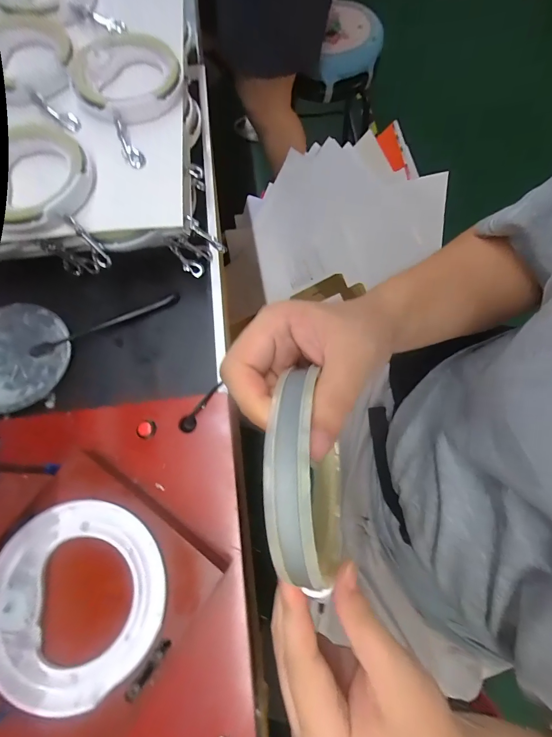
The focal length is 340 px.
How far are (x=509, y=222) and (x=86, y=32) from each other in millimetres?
582

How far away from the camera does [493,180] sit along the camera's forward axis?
1350 mm

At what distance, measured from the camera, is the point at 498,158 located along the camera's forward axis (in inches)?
49.42

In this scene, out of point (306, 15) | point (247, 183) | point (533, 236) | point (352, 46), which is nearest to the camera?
point (533, 236)

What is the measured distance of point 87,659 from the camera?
244 mm

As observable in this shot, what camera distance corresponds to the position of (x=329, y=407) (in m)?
0.170

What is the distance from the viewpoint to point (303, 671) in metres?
0.178

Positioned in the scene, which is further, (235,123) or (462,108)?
(235,123)

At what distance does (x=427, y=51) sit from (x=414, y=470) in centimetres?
99.2

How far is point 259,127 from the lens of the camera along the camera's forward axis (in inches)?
38.29

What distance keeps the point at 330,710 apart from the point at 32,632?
22.0 centimetres

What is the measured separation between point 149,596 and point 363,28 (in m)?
1.339

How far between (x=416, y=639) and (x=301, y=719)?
0.353 meters

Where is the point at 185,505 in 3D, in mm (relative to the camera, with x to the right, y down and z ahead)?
(-84, 126, 312)

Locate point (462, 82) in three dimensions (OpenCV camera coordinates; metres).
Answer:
(0.510, -0.781, 0.926)

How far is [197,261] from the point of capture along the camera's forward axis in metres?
0.426

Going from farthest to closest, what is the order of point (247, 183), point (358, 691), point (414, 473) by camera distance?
point (247, 183) → point (414, 473) → point (358, 691)

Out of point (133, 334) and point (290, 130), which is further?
point (290, 130)

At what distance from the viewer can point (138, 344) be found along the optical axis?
0.397 metres

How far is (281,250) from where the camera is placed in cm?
91.5

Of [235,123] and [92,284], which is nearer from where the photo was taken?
[92,284]

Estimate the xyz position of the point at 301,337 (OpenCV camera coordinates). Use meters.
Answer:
(0.015, -0.018, 0.195)

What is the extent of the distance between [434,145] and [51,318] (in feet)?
4.215
